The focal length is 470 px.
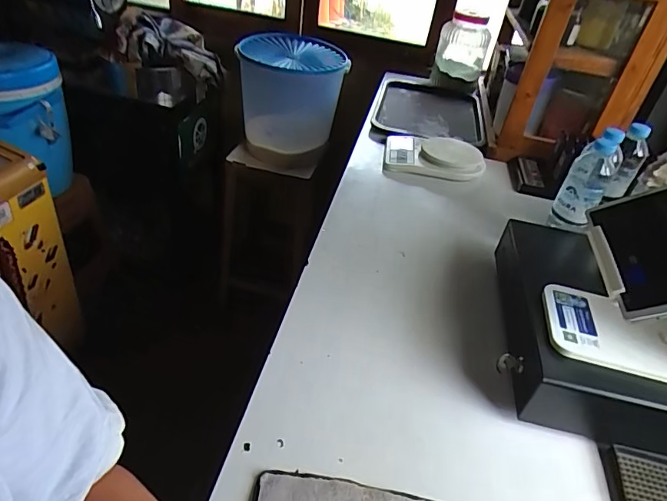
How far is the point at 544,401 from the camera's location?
0.531 meters

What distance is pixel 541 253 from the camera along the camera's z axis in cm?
78.6

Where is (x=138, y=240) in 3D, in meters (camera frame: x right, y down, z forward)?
(-0.751, -0.037, 1.796)

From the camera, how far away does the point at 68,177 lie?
5.013 feet

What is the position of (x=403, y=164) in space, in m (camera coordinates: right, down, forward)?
(0.158, -0.194, 1.056)

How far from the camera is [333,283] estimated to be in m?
0.747

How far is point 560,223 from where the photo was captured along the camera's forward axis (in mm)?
779

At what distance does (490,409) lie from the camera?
1.874 feet

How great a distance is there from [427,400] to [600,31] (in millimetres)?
1152

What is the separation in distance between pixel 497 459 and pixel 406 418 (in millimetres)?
108

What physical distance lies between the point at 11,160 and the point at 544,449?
134.0cm

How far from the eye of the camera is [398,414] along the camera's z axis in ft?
1.834

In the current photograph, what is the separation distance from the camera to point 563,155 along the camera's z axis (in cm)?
106.0

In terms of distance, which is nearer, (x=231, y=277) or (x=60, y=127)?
(x=60, y=127)

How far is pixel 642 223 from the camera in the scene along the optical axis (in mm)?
546

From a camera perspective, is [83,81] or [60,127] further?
[83,81]

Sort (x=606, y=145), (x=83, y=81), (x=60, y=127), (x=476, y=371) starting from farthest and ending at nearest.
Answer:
1. (x=83, y=81)
2. (x=60, y=127)
3. (x=606, y=145)
4. (x=476, y=371)

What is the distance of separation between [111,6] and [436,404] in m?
1.555

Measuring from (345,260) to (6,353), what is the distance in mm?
570

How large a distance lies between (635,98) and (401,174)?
0.579 meters

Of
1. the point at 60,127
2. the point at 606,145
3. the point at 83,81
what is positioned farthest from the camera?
the point at 83,81

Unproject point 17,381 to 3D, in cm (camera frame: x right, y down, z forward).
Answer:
(-18.2, 7.5, 26.7)

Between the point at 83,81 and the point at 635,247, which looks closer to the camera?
the point at 635,247
